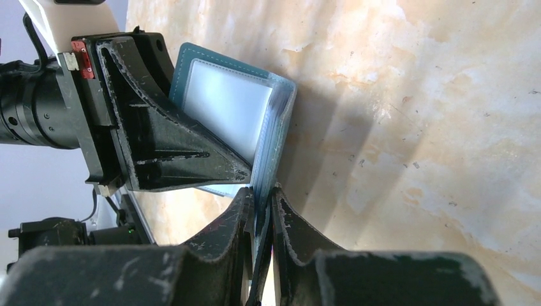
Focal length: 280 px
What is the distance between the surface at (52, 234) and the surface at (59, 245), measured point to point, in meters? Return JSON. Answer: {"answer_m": 0.016}
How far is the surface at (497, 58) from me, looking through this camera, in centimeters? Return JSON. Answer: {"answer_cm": 10.6}
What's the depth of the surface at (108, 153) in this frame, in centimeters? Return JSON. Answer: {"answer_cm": 18.2}
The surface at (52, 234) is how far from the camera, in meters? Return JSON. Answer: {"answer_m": 0.361}
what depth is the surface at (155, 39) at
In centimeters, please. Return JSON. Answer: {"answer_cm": 18.7}
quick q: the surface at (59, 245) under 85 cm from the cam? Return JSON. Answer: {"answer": true}
